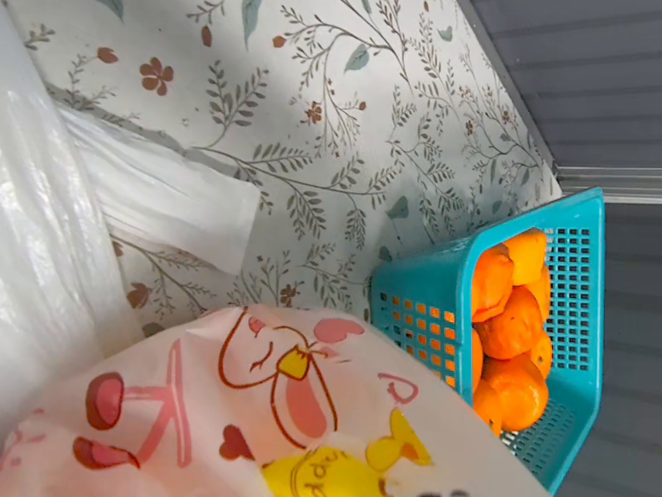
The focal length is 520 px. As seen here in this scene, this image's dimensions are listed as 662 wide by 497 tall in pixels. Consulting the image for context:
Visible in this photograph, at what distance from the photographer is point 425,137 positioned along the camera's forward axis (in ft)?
1.479

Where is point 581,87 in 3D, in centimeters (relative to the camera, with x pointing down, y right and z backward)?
(-18.4, 30.6, -57.9)

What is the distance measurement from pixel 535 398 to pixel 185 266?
1.232 feet

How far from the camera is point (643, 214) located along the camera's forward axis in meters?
0.693

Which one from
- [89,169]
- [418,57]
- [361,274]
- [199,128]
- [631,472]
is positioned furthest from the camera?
[631,472]

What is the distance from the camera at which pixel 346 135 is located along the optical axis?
14.75 inches

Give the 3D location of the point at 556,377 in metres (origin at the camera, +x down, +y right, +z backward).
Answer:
(0.150, 0.281, -0.608)

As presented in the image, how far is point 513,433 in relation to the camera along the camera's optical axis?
0.535 metres

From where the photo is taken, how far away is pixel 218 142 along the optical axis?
0.301 m

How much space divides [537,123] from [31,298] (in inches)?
24.86

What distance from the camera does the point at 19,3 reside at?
0.232 m

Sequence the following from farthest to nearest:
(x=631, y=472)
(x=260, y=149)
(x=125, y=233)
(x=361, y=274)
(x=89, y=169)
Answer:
(x=631, y=472) → (x=361, y=274) → (x=260, y=149) → (x=125, y=233) → (x=89, y=169)

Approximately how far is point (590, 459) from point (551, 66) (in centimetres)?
47.2

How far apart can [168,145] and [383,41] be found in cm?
19.4

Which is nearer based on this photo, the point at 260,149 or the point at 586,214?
the point at 260,149

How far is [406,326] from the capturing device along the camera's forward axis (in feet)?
1.225

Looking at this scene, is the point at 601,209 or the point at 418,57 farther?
the point at 601,209

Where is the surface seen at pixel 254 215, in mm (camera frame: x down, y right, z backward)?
(-18, -39, -305)

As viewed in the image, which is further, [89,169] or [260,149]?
[260,149]

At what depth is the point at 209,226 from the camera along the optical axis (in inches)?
11.42

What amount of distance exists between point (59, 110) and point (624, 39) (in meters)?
0.503

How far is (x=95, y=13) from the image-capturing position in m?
0.251

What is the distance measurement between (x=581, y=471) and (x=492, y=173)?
0.389 meters
